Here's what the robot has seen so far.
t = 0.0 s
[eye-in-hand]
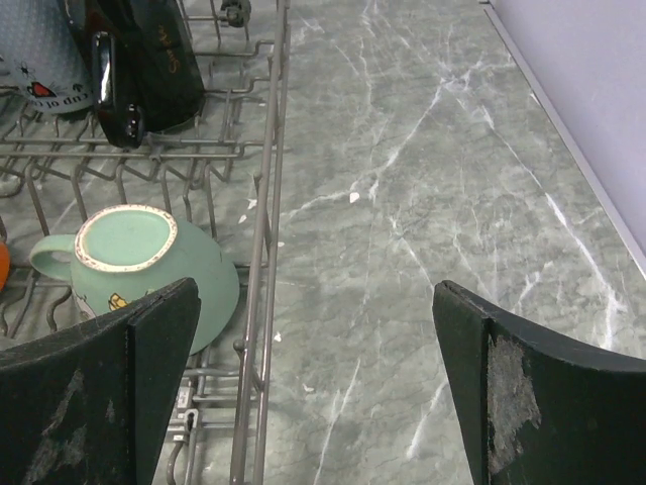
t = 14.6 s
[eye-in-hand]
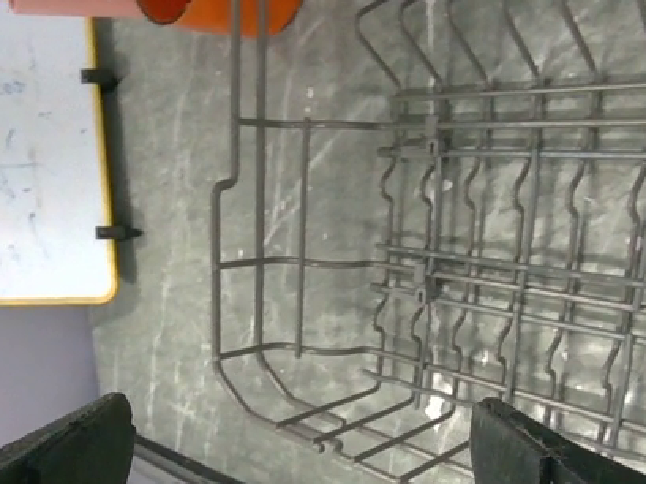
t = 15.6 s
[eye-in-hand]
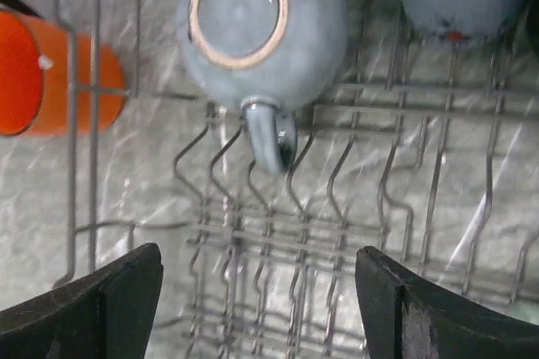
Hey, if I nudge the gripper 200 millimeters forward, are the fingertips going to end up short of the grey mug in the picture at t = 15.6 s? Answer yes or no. No
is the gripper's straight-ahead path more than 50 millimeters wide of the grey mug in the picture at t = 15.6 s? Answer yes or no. No
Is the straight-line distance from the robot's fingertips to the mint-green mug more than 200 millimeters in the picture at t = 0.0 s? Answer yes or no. No
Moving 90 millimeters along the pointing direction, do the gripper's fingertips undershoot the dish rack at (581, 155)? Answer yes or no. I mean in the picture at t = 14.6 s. Yes
